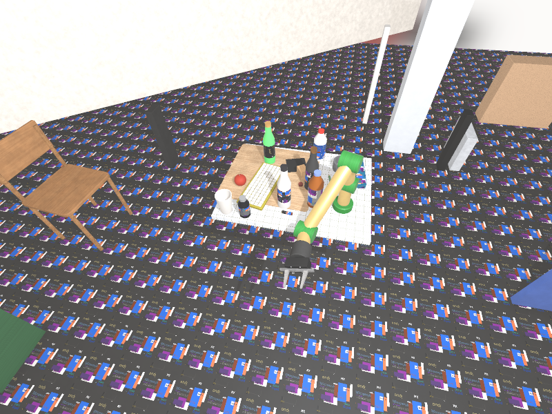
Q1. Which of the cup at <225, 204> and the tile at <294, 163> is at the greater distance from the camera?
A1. The tile.

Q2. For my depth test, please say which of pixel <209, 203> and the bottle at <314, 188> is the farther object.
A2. Pixel <209, 203>.

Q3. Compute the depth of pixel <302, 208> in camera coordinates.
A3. 4.3 ft.

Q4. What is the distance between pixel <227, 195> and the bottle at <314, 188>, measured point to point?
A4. 1.3 ft.

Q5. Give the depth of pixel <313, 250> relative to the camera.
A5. 7.2 ft.

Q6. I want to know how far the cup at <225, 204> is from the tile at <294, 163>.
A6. 1.5 ft.

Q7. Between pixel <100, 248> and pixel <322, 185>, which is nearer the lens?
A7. Pixel <322, 185>.

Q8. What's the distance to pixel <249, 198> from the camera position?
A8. 4.4 ft.

